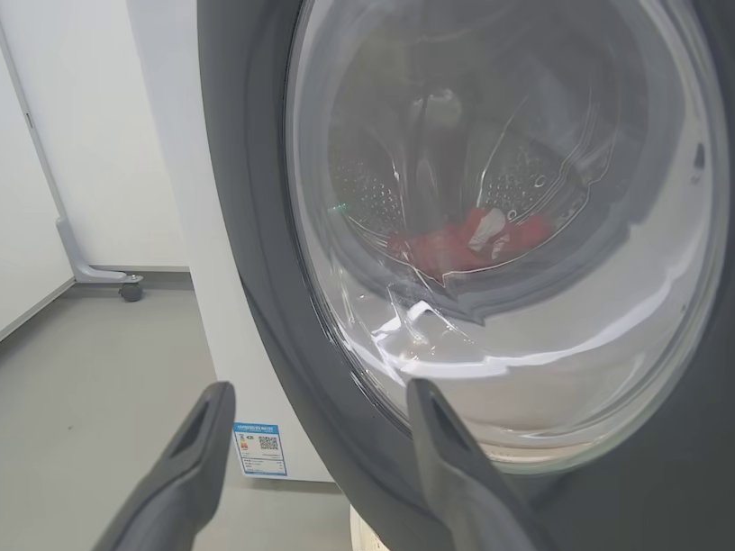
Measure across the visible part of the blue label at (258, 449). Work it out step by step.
Actual size ~ 6.1 cm
Edges: (238, 454), (282, 445)
Size in pixels = sqrt((282 - 238)**2 + (454 - 445)**2) = 45 px
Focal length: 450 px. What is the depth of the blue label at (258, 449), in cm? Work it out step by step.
Depth = focal length * actual size / size in pixels = 450 * 6.1 / 45 = 61.0 cm
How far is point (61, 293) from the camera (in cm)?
109.0
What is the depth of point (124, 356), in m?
0.892
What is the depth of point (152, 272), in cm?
111.2
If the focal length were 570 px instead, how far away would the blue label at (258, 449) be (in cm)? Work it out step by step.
Depth = focal length * actual size / size in pixels = 570 * 6.1 / 45 = 77.3 cm
